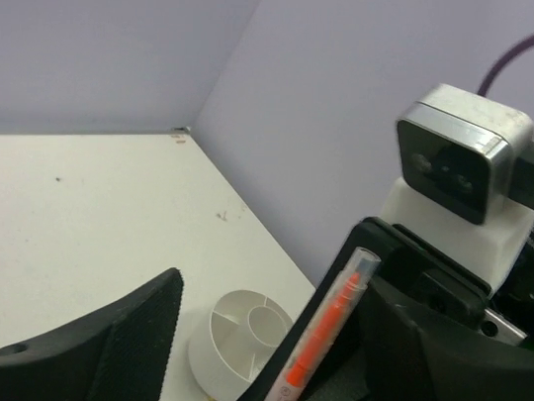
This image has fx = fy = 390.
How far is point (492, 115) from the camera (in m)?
0.126
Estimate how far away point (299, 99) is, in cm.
82.1
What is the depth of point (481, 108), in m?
0.129
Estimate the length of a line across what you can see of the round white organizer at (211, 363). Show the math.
Real size: about 15.7 cm
Edge pixels: (200, 386), (267, 297)
Size in pixels = sqrt((267 - 200)^2 + (386 - 297)^2) = 111 px
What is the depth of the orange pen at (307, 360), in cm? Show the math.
Real size: about 1.0 cm
Edge pixels: (293, 351), (317, 366)
Size in pixels = sqrt((317 - 293)^2 + (366 - 351)^2) = 28 px
Distance from the camera = focal length * real size / size in pixels = 390 * 1.0 / 28 = 13.9 cm
